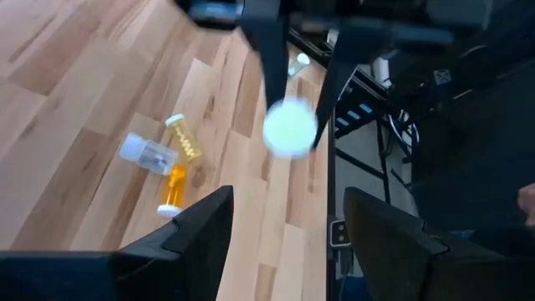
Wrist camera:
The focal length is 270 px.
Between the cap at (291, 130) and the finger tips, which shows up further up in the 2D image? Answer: The cap at (291, 130).
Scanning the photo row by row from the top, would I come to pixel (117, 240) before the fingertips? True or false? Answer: False.
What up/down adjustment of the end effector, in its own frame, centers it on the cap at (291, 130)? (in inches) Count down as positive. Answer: -0.8
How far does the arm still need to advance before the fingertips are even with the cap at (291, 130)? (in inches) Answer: 1.3
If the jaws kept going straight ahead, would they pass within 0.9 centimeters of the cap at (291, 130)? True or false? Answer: False.
